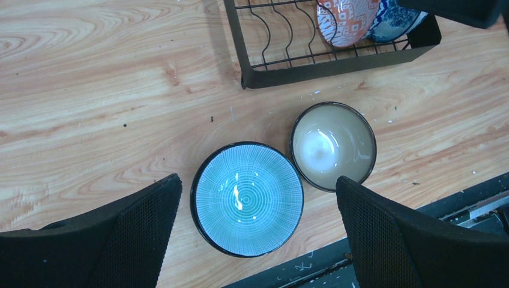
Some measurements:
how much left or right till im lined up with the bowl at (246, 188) 1.5 cm to the left
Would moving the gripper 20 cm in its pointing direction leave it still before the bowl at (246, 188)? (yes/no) No
